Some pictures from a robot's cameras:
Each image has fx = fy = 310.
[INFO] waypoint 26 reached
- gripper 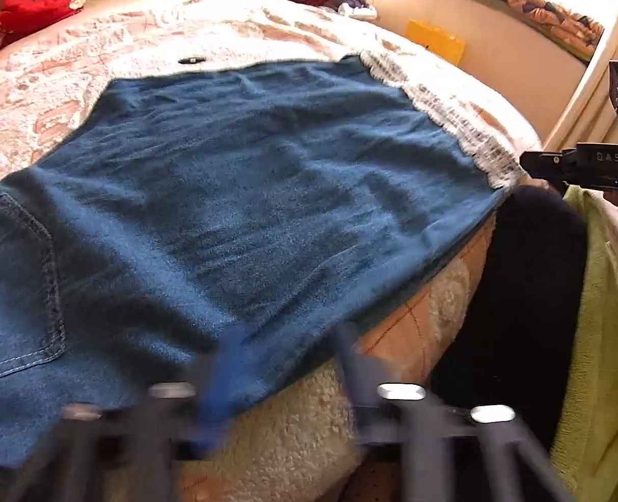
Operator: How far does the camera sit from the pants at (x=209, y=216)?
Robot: 15.0 centimetres from the camera.
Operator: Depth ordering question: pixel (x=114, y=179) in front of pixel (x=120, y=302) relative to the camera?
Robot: No.
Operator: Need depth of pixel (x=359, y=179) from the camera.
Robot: It's roughly 18.6 centimetres from the lens.
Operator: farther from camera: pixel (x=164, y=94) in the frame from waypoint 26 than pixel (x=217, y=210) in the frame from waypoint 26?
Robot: Yes.
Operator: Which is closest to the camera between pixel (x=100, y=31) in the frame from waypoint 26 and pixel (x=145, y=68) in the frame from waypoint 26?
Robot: The closer one is pixel (x=145, y=68) in the frame from waypoint 26.
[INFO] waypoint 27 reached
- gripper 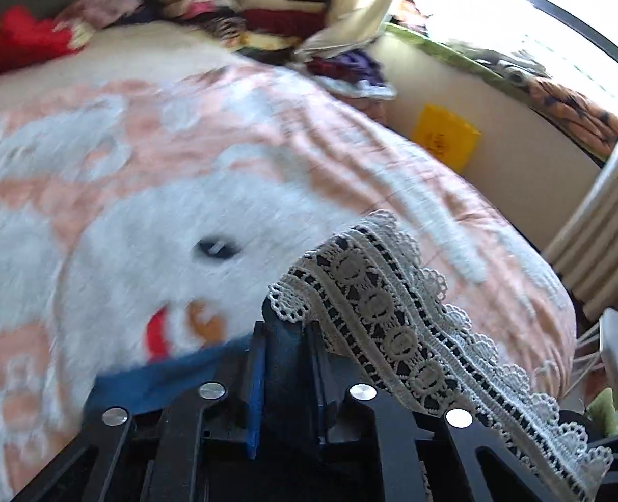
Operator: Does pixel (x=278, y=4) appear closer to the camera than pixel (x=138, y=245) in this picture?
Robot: No.
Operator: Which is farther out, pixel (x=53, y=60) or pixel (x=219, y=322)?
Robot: My answer is pixel (x=53, y=60).
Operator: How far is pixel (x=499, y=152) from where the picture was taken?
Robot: 129.6 centimetres from the camera.
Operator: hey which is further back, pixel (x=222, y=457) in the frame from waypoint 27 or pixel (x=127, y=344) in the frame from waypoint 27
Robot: My answer is pixel (x=127, y=344) in the frame from waypoint 27.
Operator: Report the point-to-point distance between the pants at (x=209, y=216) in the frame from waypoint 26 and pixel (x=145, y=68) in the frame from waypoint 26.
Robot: Around 23.4 centimetres, point to point.
